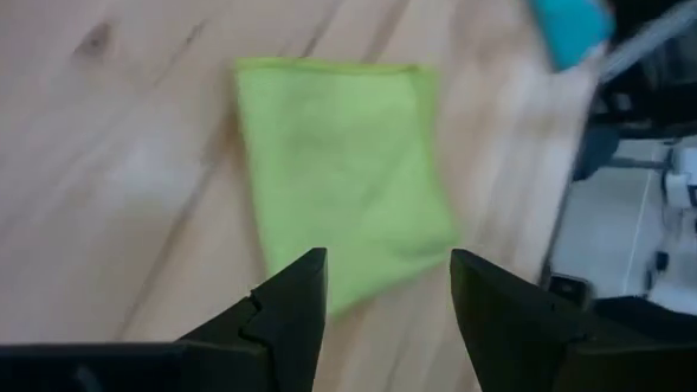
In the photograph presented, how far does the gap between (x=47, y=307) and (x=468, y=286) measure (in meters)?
0.168

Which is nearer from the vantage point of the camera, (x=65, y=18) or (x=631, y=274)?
(x=65, y=18)

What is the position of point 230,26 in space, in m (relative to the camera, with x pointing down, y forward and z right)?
(-0.088, 0.200, -0.061)

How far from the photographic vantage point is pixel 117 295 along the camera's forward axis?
17.3 centimetres

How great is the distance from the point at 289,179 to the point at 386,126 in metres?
0.087

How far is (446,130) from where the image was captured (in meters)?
0.316

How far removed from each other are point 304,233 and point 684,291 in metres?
4.437

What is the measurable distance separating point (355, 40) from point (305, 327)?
21.6 cm

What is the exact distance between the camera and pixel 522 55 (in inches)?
15.33

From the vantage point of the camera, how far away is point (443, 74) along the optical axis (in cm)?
31.1

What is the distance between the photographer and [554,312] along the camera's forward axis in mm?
67

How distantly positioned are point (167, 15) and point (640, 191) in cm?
409.6

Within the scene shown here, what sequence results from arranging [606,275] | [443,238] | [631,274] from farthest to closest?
[631,274] > [606,275] > [443,238]

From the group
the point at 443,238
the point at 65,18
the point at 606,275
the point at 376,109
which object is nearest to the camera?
the point at 65,18

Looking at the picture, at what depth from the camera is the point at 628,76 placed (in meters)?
0.612

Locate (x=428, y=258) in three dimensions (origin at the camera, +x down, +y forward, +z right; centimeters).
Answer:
(4.8, 29.2, 6.2)

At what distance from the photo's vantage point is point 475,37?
1.101 ft

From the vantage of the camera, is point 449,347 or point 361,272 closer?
point 361,272

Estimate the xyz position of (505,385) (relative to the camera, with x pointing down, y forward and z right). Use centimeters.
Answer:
(3.7, 7.4, 3.1)

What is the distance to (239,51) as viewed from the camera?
204 mm

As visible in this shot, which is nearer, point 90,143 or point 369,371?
point 90,143

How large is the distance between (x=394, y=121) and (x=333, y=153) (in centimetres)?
6.0

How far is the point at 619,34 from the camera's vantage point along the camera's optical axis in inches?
21.27
